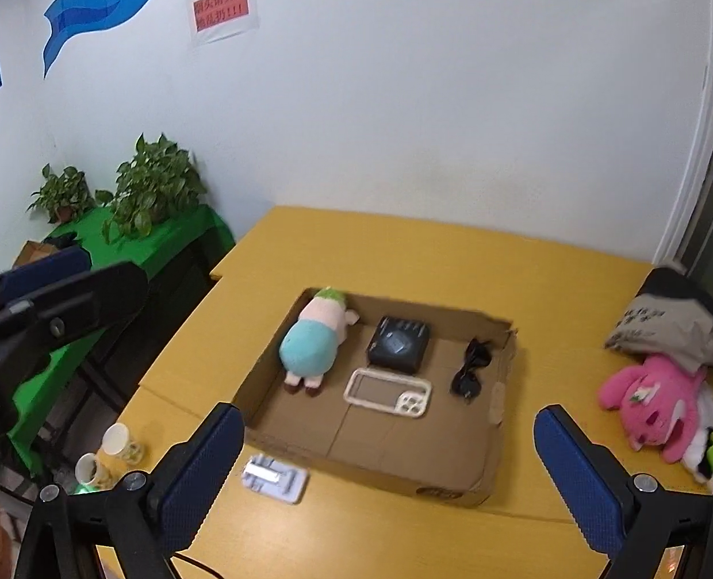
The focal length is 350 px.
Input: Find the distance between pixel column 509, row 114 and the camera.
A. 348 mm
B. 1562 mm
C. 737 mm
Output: C.
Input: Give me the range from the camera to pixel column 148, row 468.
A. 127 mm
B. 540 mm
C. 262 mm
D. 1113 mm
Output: B.
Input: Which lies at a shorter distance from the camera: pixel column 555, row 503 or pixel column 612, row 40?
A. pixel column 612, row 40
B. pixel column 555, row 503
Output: B.
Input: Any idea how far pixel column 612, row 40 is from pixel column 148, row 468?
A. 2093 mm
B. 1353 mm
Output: B.
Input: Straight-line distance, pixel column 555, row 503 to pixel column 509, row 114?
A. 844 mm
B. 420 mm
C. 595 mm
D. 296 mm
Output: A.
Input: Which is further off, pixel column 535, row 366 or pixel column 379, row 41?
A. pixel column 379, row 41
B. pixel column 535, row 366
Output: A.
